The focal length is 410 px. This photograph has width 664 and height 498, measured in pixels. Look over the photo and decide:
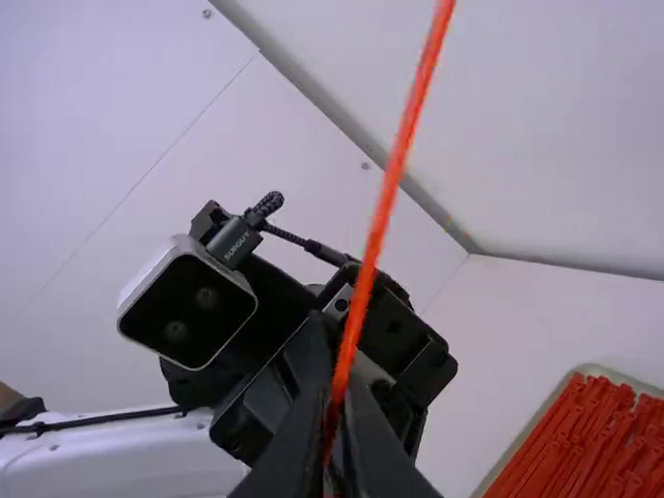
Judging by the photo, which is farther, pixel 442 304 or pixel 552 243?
pixel 442 304

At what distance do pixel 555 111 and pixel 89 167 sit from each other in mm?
740

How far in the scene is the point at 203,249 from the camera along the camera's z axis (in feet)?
0.543

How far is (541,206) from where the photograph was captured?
598mm

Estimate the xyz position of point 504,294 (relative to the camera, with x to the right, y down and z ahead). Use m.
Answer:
(0.299, 0.070, 0.708)

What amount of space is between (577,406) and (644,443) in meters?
0.077

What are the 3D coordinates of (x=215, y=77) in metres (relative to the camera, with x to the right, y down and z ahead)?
(-0.222, -0.332, 0.762)

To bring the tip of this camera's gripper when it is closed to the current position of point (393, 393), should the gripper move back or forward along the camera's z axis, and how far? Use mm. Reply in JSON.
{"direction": "forward", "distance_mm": 72}

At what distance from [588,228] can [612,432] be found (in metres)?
0.271

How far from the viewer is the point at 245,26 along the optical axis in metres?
0.773

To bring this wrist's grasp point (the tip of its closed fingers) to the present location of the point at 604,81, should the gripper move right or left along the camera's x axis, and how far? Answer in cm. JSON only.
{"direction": "right", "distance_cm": 24.5}

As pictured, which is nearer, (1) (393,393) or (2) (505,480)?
(1) (393,393)

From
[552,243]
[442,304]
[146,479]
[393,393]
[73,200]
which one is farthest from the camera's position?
[442,304]

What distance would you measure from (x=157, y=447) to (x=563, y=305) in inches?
21.73

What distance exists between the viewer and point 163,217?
29.99 inches

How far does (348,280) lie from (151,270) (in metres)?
0.082

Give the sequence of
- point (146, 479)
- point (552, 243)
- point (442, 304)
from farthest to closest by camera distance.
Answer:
point (442, 304), point (552, 243), point (146, 479)

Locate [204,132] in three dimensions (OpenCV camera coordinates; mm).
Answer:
(-242, -230, 766)

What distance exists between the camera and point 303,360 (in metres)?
0.155

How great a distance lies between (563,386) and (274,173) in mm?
595

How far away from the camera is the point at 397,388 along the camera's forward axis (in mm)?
169

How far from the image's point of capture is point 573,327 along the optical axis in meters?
0.541

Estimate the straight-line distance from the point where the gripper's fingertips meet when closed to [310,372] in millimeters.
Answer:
54

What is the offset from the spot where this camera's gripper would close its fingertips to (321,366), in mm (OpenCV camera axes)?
(-5, 6, 52)

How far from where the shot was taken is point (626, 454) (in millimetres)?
374

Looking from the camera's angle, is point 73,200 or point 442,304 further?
point 442,304

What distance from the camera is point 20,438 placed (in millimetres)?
264
